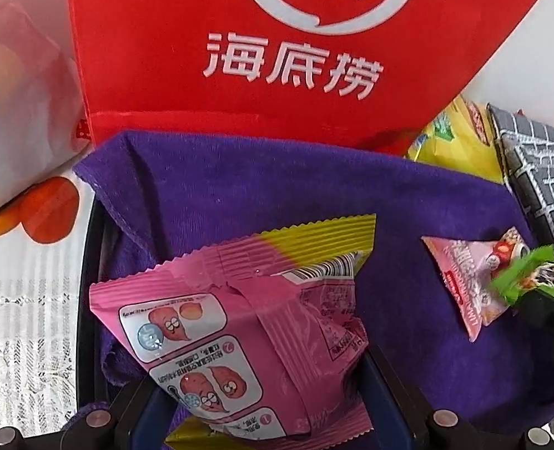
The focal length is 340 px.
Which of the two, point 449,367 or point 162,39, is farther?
point 449,367

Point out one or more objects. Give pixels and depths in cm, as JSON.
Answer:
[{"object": "red bag", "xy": [288, 6], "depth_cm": 13.5}, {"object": "pink packet", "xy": [244, 323], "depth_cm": 8.3}]

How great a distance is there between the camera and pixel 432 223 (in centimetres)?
24.6

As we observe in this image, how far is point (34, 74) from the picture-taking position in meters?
0.144

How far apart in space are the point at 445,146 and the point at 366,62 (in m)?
0.132

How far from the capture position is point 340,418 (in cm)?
9.8

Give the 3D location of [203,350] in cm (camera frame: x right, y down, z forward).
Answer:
(-1.9, 3.2, 8.1)

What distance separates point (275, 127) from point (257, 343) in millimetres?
150

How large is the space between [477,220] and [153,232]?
25.2cm

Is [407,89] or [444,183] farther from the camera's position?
[444,183]

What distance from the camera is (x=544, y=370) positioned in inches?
7.60

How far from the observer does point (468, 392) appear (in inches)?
7.31

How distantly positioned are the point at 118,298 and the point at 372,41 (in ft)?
0.540

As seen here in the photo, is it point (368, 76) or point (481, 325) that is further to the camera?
point (481, 325)

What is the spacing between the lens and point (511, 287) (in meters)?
0.169

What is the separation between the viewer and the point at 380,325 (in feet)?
0.639

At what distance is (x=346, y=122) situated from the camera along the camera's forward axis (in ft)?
0.672

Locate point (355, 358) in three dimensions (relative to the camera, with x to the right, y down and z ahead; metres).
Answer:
(0.024, 0.040, 0.096)
